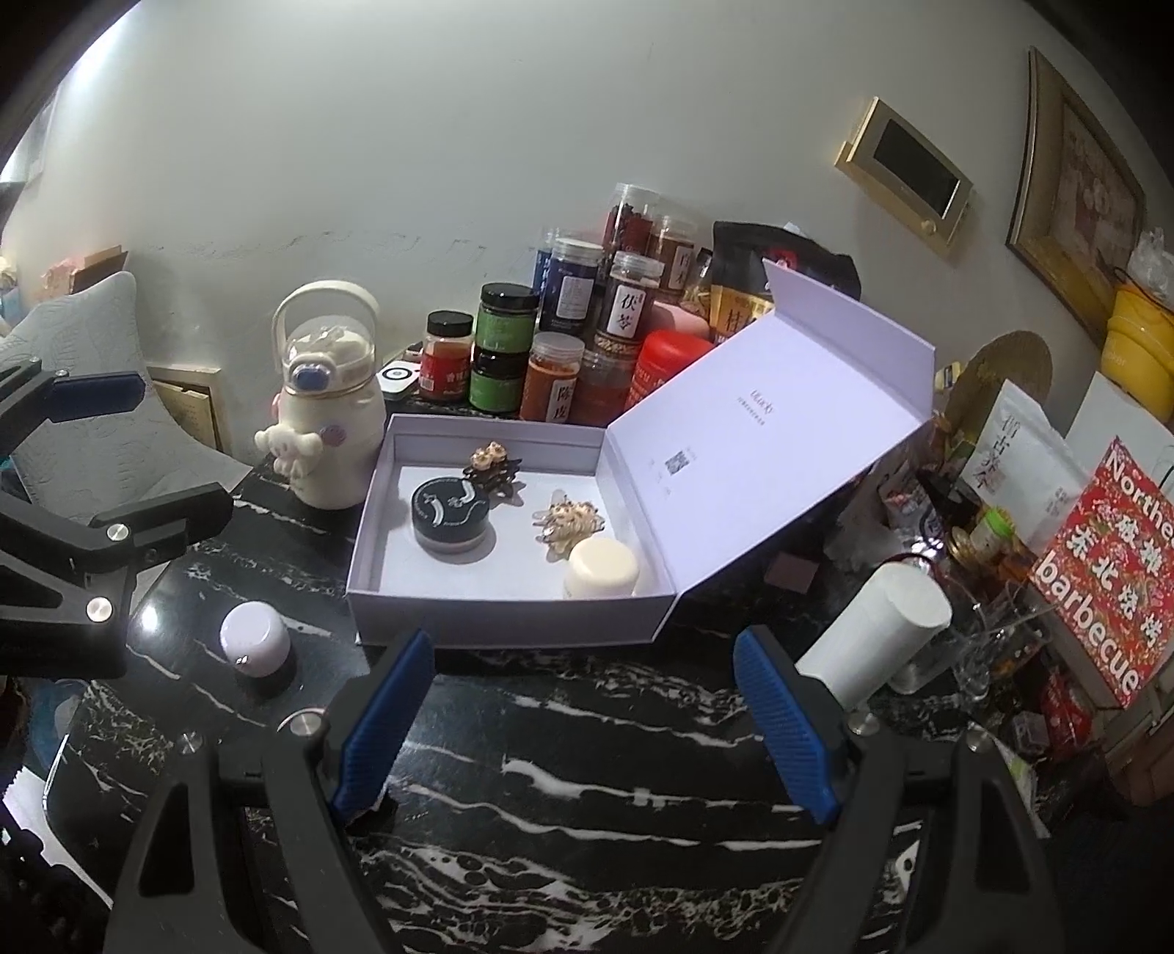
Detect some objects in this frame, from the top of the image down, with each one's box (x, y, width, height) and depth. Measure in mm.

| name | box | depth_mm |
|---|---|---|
| clear plastic spice jar | [603, 183, 57, 72] | 490 |
| clear plastic spice jar | [647, 215, 49, 87] | 498 |
| clear plastic spice jar | [539, 236, 65, 100] | 469 |
| clear plastic spice jar | [593, 252, 71, 106] | 474 |
| lavender gift box | [347, 262, 587, 387] | 342 |
| green jar | [475, 283, 64, 71] | 489 |
| clear plastic spice jar | [419, 310, 54, 92] | 515 |
| red lid jar | [624, 329, 91, 81] | 456 |
| clear plastic spice jar | [519, 332, 65, 91] | 487 |
| green jar | [469, 347, 60, 66] | 534 |
| clear plastic spice jar | [569, 352, 66, 75] | 522 |
| cream round container | [411, 477, 79, 77] | 355 |
| cream round container | [564, 536, 75, 63] | 324 |
| white paper roll | [796, 563, 156, 147] | 236 |
| small white round container | [220, 602, 71, 76] | 223 |

